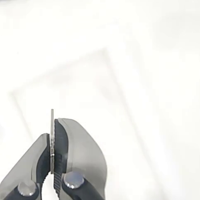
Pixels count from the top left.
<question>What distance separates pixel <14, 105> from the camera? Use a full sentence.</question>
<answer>Pixel <14, 105> is at a depth of 0.247 meters.</answer>
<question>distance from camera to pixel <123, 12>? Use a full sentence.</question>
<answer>Judging by eye, pixel <123, 12> is 0.268 meters from the camera.</answer>
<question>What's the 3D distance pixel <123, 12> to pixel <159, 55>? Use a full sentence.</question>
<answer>The segment joining pixel <123, 12> and pixel <159, 55> has a length of 0.066 meters.</answer>
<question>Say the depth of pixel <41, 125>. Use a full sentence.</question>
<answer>Pixel <41, 125> sits 0.248 meters from the camera.</answer>
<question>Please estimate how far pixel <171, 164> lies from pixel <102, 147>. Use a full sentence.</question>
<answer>Pixel <171, 164> and pixel <102, 147> sit about 0.082 meters from each other.</answer>
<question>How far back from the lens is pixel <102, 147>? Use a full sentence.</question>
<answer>The distance between the lens and pixel <102, 147> is 0.251 meters.</answer>
